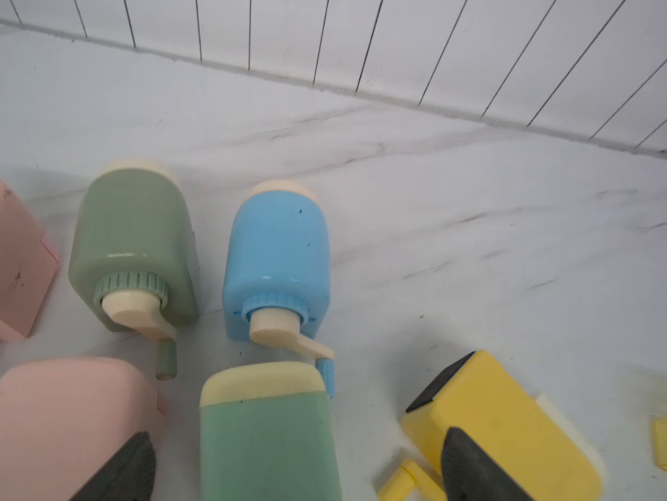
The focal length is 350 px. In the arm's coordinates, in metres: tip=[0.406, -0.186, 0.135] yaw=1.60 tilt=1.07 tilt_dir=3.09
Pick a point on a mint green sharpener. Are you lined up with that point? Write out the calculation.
Mint green sharpener: pixel (269, 463)
Where the gripper would land if it went straight down: (267, 458)
Offset right in the image ≈ 0.001 m
Offset up in the image ≈ -0.002 m
Image right, in the arm's axes = (cos(yaw), sin(yaw)) = (cos(1.60), sin(1.60)) = (-0.029, 1.000)
Image up, in the arm's axes = (-sin(yaw), cos(yaw)) = (-1.000, -0.029)
Move = offset right × image right + offset up × image up = 0.001 × (-0.029, 1.000) + (-0.002) × (-1.000, -0.029) = (0.002, 0.001) m
Goal = tip + move = (0.406, -0.186) + (0.002, 0.001) = (0.408, -0.185) m
Distance to move = √(0.002² + 0.001²) = 0.002 m
Lined up (within 0.02 m)? 0.002 < 0.02, so yes
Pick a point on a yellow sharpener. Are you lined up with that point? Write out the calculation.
Yellow sharpener: pixel (509, 439)
Where the gripper would land if it went straight down: (267, 458)
Offset right in the image ≈ 0.121 m
Offset up in the image ≈ 0.010 m
Image right, in the arm's axes = (cos(yaw), sin(yaw)) = (cos(1.60), sin(1.60)) = (-0.029, 1.000)
Image up, in the arm's axes = (-sin(yaw), cos(yaw)) = (-1.000, -0.029)
Move = offset right × image right + offset up × image up = 0.121 × (-0.029, 1.000) + 0.010 × (-1.000, -0.029) = (-0.014, 0.121) m
Goal = tip + move = (0.406, -0.186) + (-0.014, 0.121) = (0.392, -0.065) m
Distance to move = √((-0.014)² + 0.121²) = 0.122 m
Lined up (within 0.02 m)? 0.122 ≥ 0.02, so no
